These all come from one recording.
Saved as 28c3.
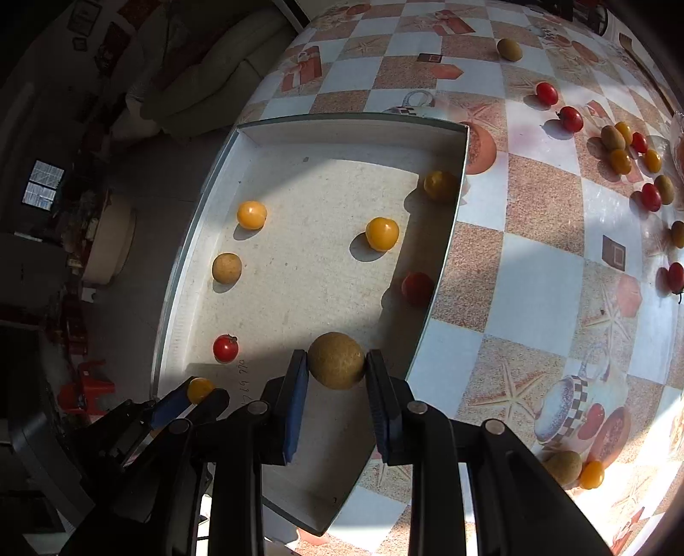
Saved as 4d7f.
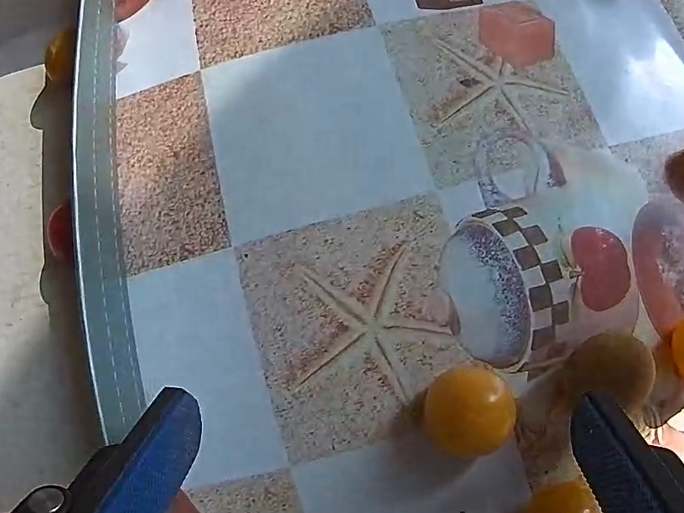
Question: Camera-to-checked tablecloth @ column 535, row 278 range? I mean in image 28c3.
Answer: 129 millimetres

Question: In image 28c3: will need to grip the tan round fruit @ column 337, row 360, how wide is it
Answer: 25 millimetres

